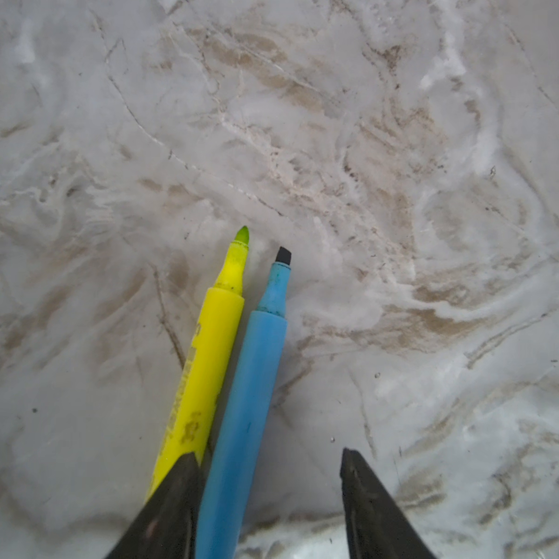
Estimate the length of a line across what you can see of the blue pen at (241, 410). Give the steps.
Actual size ≈ 1.5 cm
Edges: (226, 407), (266, 416)
Size in pixels = √((266 − 226)² + (416 − 407)²) = 41 px
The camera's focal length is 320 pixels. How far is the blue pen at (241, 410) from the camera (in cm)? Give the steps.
Depth = focal length × actual size ÷ size in pixels = 320 × 1.5 ÷ 41 = 11.7 cm
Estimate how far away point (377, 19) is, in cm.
15.5
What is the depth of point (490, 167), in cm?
14.3
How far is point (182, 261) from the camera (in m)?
0.13
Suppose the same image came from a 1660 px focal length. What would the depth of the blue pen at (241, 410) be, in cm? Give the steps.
Depth = focal length × actual size ÷ size in pixels = 1660 × 1.5 ÷ 41 = 60.7 cm
